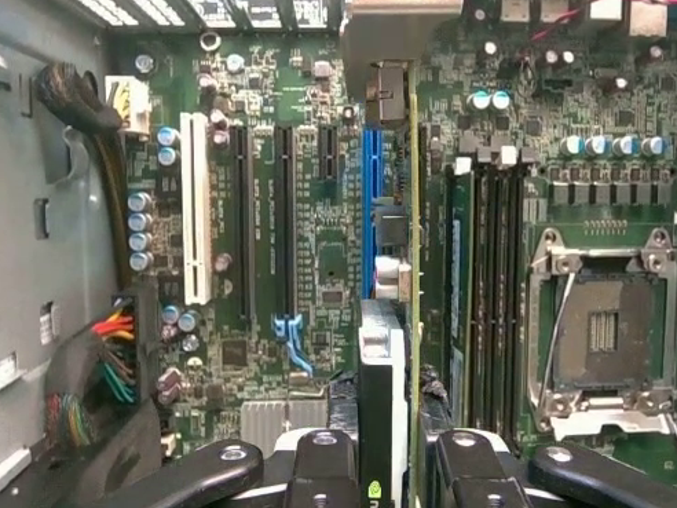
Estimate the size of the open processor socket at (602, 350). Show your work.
Real size ~ 8.8 cm
Endpoints: (602, 249), (602, 430)
Size in pixels = 430 - 249 = 181 px
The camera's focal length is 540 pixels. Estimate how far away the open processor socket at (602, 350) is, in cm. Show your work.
Distance = focal length * real size / size in pixels = 540 * 8.8 / 181 = 26.3 cm
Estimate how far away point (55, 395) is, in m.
0.190
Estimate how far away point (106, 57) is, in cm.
24.5
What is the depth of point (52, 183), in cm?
20.3
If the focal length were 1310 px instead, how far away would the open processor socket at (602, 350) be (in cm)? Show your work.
Distance = focal length * real size / size in pixels = 1310 * 8.8 / 181 = 63.7 cm
